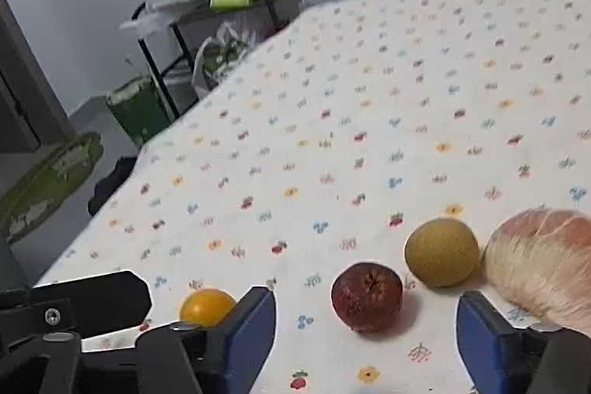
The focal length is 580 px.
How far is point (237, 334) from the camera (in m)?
0.107
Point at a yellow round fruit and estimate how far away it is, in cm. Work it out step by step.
Location: (440, 253)
Opposite edges: (410, 269), (474, 237)
Span in the image = sqrt((474 - 410)^2 + (269 - 237)^2) = 72 px
Real span ≈ 2.7 cm
Distance = focal length * real span / span in the image = 580 * 2.7 / 72 = 21.8 cm
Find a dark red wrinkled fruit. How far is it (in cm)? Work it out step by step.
Location: (367, 295)
Opposite edges: (330, 297), (401, 297)
Span in the image = 401 - 330 = 71 px
Real span ≈ 2.6 cm
Distance = focal length * real span / span in the image = 580 * 2.6 / 71 = 21.2 cm
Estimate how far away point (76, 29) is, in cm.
240.7
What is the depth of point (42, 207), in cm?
209.3
